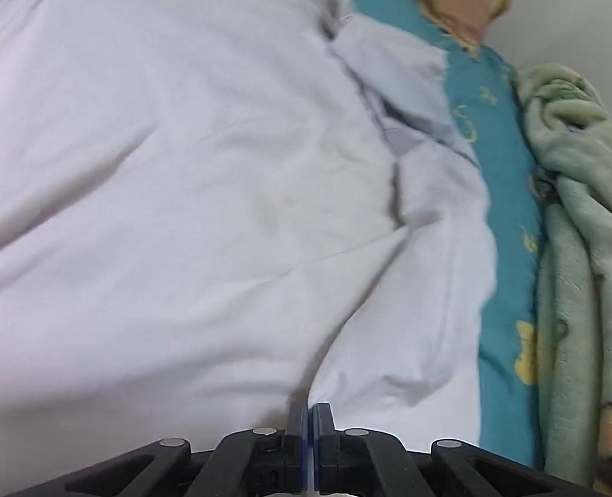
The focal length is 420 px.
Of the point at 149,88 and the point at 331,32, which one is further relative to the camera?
the point at 331,32

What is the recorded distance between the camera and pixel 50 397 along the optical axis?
117 millimetres

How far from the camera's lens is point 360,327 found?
0.570 feet

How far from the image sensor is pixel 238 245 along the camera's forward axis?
0.181m

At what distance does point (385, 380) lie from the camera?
6.60 inches

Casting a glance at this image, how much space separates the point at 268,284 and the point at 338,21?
0.265m

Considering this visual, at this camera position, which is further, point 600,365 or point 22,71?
point 600,365

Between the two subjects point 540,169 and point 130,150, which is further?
point 540,169

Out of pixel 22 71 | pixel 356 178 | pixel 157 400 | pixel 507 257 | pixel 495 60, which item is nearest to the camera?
pixel 157 400

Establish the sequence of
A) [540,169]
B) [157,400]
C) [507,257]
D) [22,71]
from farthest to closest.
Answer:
[540,169]
[507,257]
[22,71]
[157,400]

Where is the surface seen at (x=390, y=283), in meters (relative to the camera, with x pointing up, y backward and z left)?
(-0.016, -0.198, -0.040)

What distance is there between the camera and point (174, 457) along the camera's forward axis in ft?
0.266

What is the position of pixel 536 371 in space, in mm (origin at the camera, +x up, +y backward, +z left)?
(-114, -362, -229)

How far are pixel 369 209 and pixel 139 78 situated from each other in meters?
0.144

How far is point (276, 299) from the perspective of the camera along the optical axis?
0.578ft

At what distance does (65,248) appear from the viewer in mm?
139

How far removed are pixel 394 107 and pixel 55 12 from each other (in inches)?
9.54

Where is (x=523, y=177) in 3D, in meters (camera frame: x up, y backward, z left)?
(0.121, -0.592, -0.333)

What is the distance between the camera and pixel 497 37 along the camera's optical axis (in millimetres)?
1115

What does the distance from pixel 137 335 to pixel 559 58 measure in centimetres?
144.3

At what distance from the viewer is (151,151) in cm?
17.9

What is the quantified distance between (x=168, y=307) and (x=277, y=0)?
27.8 centimetres

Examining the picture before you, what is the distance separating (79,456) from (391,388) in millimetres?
127
